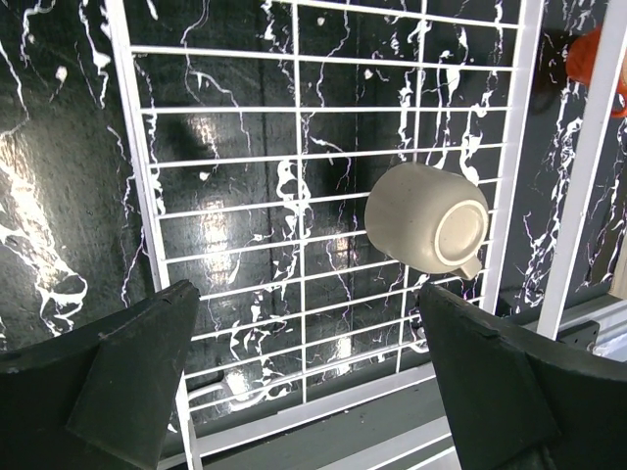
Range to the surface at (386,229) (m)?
0.234 m
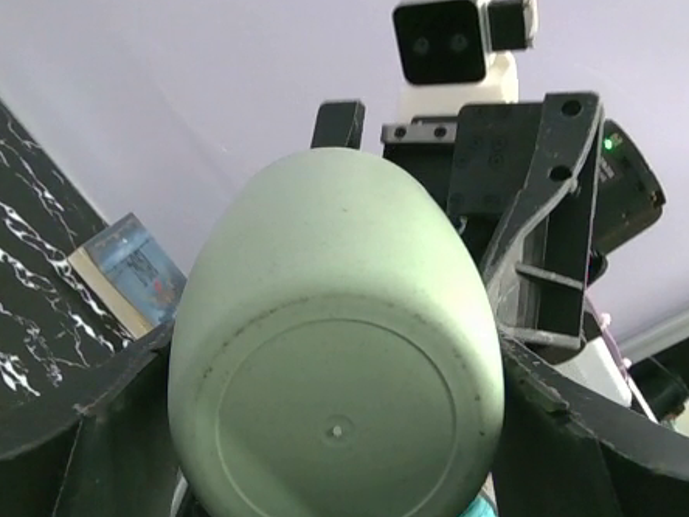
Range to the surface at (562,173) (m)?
0.222 m
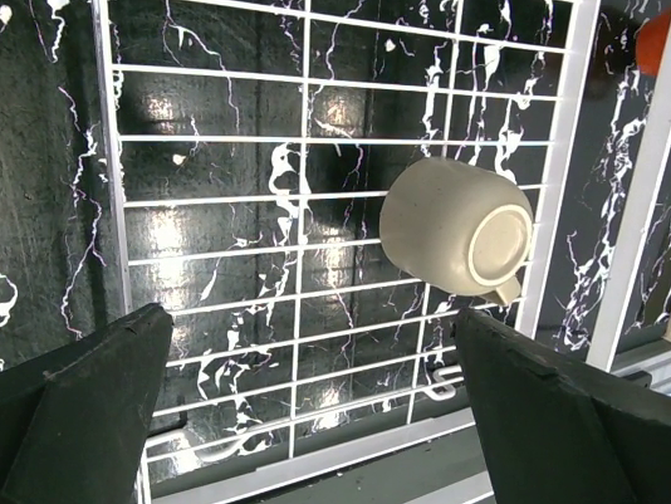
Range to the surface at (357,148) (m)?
0.292 m
